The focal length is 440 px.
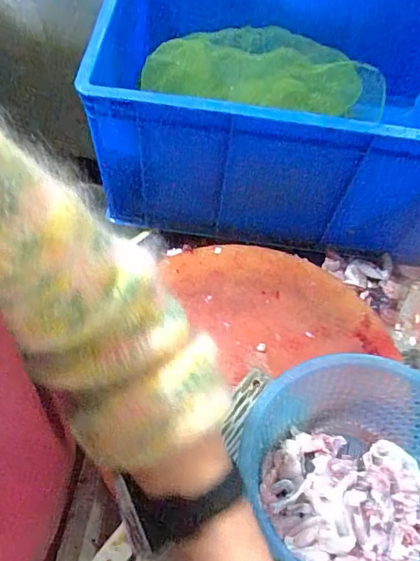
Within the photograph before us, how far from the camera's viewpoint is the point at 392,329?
0.637 m

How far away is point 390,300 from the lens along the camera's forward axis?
0.658m

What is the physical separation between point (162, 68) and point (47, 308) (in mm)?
492

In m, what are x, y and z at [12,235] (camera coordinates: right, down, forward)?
(-0.091, -0.018, 0.201)

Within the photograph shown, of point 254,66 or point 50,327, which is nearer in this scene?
point 50,327

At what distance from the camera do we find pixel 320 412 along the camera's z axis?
52.2 centimetres

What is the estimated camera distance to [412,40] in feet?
2.531

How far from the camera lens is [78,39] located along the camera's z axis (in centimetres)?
121.1

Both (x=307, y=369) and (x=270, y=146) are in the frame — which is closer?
(x=307, y=369)

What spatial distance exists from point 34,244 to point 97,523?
15.92 inches

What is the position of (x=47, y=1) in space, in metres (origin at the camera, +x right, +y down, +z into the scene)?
(-0.401, -0.653, 1.172)

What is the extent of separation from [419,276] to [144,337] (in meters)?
0.550

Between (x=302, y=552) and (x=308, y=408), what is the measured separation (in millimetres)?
159

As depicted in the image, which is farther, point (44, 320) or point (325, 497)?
point (325, 497)

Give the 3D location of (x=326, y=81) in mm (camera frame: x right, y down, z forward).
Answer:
(149, -247, 641)

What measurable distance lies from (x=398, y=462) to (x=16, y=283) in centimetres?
45.3

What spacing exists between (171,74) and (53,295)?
48.9 cm

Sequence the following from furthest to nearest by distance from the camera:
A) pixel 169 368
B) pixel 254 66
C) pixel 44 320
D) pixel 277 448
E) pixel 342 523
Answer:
pixel 254 66
pixel 277 448
pixel 342 523
pixel 169 368
pixel 44 320

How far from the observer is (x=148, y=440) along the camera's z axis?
0.265 meters

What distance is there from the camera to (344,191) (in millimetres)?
600

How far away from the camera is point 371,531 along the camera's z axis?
432 millimetres

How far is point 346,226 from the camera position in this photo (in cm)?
65.2

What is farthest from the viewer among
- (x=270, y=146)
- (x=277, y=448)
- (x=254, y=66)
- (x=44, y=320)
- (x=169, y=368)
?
(x=254, y=66)
